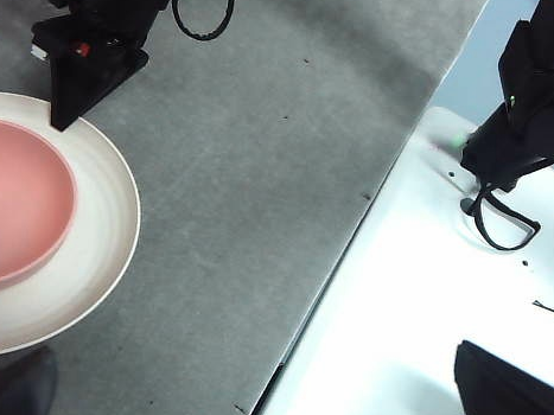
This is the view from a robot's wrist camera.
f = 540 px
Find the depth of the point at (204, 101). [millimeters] ~485 mm
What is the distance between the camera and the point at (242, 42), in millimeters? ~537 mm
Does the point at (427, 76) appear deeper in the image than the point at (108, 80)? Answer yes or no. Yes
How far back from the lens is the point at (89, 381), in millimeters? ~345 mm
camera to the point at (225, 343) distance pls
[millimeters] ~381 mm
